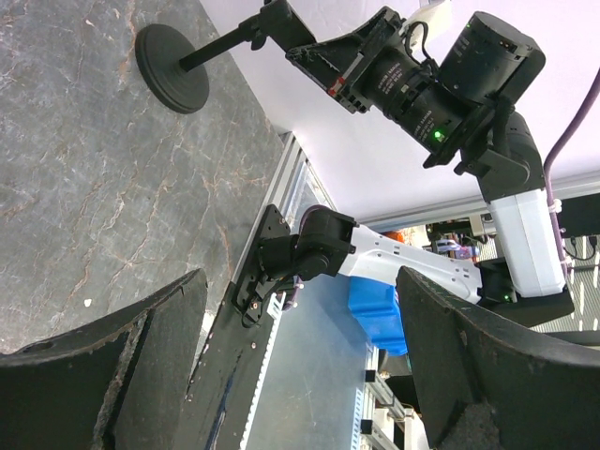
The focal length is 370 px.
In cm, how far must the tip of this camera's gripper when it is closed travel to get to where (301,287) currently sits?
51.2

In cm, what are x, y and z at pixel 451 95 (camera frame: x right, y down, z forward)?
(13.6, -12.2, 33.9)

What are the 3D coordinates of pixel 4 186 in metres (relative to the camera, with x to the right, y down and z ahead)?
(-0.237, -0.032, 0.285)

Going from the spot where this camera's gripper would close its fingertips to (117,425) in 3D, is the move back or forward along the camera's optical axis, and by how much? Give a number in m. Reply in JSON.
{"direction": "back", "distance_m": 0.072}

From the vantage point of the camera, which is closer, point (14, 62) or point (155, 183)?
point (14, 62)

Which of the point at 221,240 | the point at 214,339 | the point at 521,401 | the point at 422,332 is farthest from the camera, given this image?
the point at 221,240

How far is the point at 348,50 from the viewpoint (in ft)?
1.254

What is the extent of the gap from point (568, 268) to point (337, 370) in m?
0.465

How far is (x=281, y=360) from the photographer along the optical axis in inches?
22.72

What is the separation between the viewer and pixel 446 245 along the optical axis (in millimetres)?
3300

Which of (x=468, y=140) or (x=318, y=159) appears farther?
(x=318, y=159)

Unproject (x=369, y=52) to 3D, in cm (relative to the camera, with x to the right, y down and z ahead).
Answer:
(6.3, -16.9, 35.6)

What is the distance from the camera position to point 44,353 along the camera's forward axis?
63 mm

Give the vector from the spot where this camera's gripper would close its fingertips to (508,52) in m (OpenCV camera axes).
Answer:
(0.163, -0.156, 0.139)

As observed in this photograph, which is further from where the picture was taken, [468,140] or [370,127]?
[370,127]

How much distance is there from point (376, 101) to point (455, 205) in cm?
52.7

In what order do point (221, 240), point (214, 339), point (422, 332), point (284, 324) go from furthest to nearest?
point (284, 324), point (221, 240), point (214, 339), point (422, 332)

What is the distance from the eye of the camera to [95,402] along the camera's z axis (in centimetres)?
6.9

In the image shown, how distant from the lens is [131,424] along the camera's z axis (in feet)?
0.274

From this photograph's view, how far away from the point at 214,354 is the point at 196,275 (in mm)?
353

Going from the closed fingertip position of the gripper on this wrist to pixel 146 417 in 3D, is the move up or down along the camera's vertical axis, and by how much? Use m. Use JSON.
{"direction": "down", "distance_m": 0.029}

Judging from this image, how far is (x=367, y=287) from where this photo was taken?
2.784ft

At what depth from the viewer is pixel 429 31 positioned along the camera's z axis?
37.0 cm

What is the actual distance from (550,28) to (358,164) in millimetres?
394

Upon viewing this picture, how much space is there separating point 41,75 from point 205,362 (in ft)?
1.112

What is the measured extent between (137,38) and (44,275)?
29.7 cm

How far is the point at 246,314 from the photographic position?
0.507 metres
